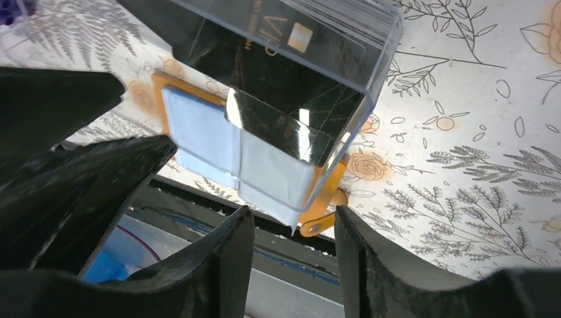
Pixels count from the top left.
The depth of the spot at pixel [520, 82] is 5.9 inches.
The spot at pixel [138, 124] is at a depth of 12.8 inches.
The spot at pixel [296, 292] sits 18.6 inches from the camera.
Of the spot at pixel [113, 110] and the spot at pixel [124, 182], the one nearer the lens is the spot at pixel [124, 182].
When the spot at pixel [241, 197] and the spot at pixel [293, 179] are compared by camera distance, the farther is the spot at pixel [241, 197].
